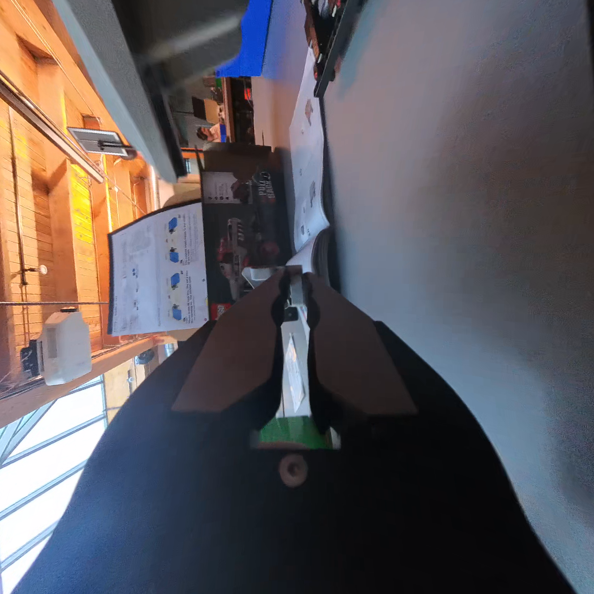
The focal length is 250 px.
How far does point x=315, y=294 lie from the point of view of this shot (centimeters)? 11 cm
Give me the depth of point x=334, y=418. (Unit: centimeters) 7 cm
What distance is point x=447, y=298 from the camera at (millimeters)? 120 mm
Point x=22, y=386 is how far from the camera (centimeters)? 252 cm
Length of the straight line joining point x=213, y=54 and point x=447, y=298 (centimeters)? 16 cm
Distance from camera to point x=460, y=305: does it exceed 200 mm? no
